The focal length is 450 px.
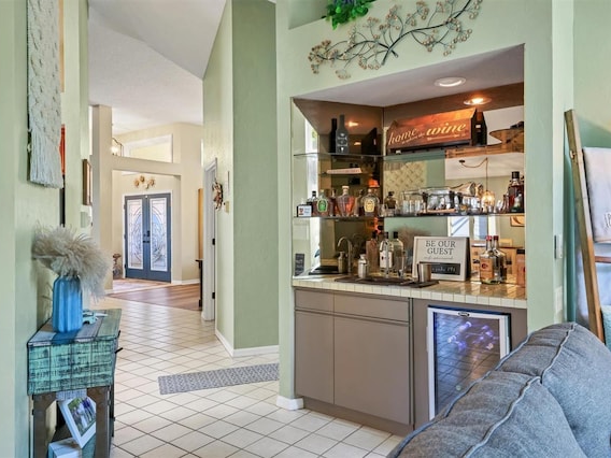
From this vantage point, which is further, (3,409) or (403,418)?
(403,418)

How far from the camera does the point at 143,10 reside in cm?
482

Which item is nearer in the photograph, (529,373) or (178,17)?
(529,373)

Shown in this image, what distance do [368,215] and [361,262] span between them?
35 cm

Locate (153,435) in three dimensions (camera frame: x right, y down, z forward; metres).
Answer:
(-0.93, 1.27, 2.78)

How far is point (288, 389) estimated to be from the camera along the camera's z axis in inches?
124

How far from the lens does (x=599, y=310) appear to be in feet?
7.52

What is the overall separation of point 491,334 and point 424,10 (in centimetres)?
184

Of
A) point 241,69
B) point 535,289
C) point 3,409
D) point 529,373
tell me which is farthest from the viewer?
point 241,69

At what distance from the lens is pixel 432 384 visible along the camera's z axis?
258 centimetres

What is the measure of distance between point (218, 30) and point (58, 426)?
4159mm

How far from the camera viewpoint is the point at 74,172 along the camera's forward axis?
3571 mm

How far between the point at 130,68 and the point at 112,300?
12.6 feet

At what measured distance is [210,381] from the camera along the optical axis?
373cm

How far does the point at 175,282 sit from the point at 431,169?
8.00 meters

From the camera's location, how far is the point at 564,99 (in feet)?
7.96

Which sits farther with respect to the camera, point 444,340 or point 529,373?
point 444,340

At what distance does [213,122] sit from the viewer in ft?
18.1

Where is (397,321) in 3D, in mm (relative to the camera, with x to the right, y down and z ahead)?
(551, 557, 2699)

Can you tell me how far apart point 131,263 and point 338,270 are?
905cm

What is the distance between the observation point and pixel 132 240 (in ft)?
36.7

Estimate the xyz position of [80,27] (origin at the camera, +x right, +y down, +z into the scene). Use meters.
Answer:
(-2.03, -1.82, 4.11)

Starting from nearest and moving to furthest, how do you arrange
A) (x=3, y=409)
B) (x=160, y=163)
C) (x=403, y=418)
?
(x=3, y=409) → (x=403, y=418) → (x=160, y=163)
